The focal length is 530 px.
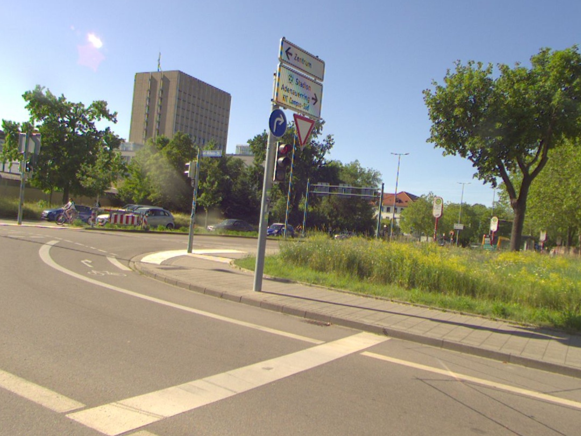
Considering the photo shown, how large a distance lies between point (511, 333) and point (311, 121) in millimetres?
5976

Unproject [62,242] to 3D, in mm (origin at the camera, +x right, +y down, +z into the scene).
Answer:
(-7624, 788, 17462)

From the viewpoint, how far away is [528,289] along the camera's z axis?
12.5m

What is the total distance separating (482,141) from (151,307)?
1962 centimetres

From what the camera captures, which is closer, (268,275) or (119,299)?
(119,299)

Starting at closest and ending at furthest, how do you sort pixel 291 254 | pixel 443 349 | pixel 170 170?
pixel 443 349
pixel 291 254
pixel 170 170

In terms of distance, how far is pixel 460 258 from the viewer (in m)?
16.8

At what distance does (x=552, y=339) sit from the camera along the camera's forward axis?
9.63m

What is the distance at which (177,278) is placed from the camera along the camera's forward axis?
1246 centimetres

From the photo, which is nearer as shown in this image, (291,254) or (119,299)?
(119,299)

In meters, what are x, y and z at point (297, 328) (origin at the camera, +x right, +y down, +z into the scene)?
(0.11, 1.73, 8.64)

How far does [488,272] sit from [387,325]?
7015 mm

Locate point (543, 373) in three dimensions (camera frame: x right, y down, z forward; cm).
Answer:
(358, 212, 759)

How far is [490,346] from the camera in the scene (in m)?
8.59

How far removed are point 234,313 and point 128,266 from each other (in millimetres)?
5910

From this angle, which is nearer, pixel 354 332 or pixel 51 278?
pixel 354 332

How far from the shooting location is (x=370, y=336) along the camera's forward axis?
8662 mm

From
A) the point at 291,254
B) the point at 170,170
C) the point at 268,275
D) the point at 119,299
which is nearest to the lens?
the point at 119,299

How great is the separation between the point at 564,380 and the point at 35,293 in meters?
8.17

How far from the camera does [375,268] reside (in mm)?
14097

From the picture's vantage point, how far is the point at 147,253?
17.4 metres

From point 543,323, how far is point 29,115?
55689 mm

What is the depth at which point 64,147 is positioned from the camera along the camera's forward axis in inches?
1936
